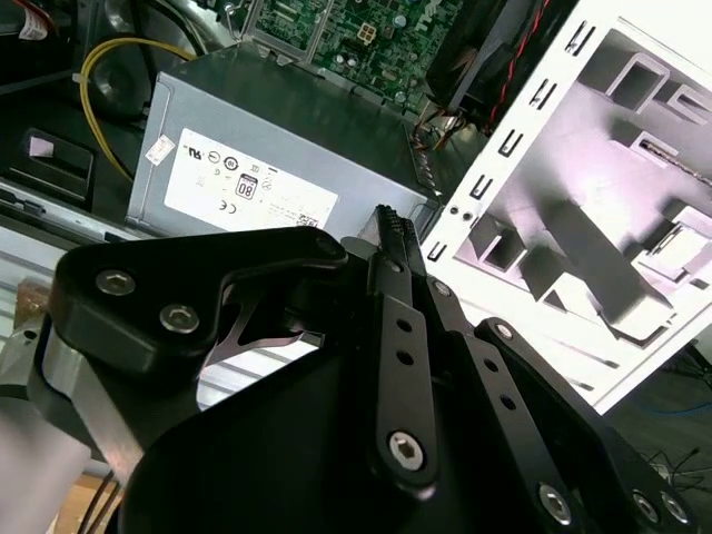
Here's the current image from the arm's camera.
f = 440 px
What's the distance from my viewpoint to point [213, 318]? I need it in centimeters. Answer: In camera coordinates, point [213, 318] has a depth of 7.8 cm.
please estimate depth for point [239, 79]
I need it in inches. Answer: Point [239, 79] has a depth from the camera of 9.1 in.
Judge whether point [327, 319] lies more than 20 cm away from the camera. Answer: No.
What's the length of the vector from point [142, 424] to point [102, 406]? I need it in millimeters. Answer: The distance of point [142, 424] from point [102, 406] is about 9 mm.
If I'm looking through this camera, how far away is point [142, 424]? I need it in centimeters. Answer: Measured from the camera, point [142, 424] is 6.7 cm away.
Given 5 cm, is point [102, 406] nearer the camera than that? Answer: No.
